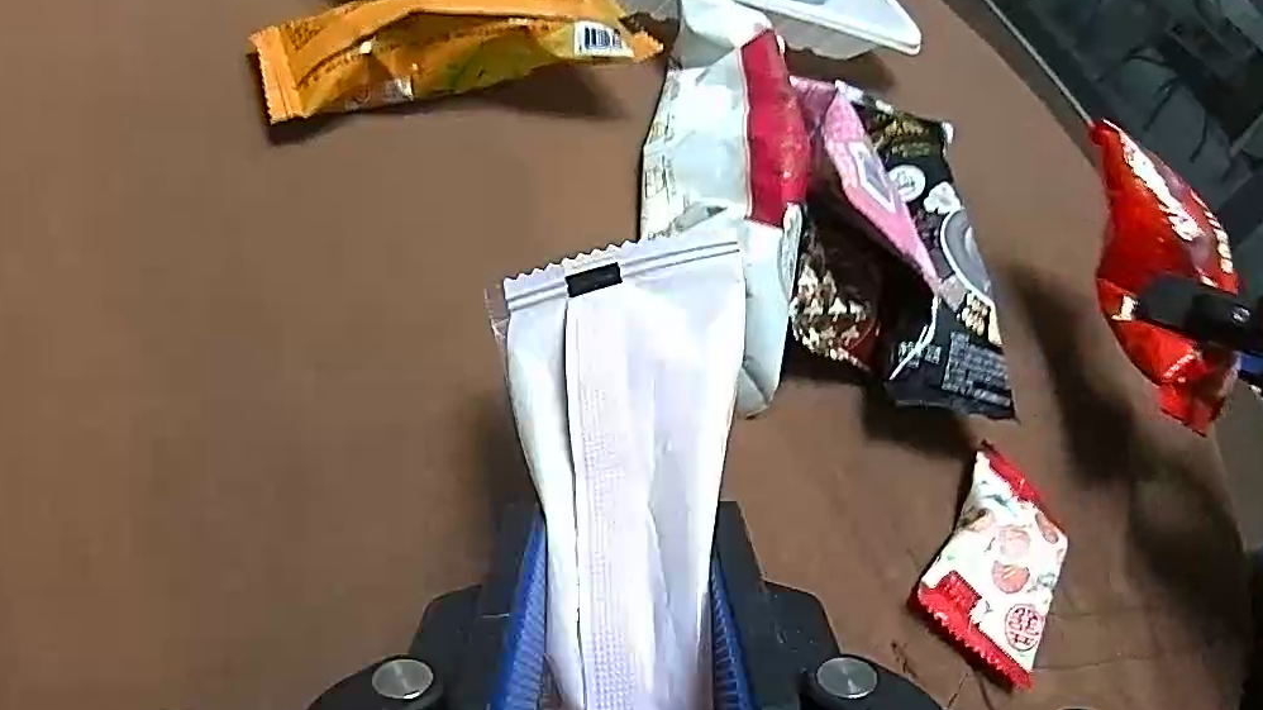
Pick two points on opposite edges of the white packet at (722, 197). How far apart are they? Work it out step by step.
Actual span ~ 4.7 cm
Endpoints: (641, 187), (803, 207)
Span in pixels = sqrt((803 - 641)**2 + (207 - 187)**2) = 163 px
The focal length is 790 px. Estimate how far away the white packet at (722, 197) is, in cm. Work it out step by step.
Distance from the camera = focal length * actual span / span in pixels = 790 * 4.7 / 163 = 22.8 cm
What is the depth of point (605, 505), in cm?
11.9
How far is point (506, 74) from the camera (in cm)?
22.0
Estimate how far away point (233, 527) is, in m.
0.133
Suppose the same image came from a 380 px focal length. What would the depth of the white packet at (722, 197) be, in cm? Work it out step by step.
Distance from the camera = focal length * actual span / span in pixels = 380 * 4.7 / 163 = 11.0 cm
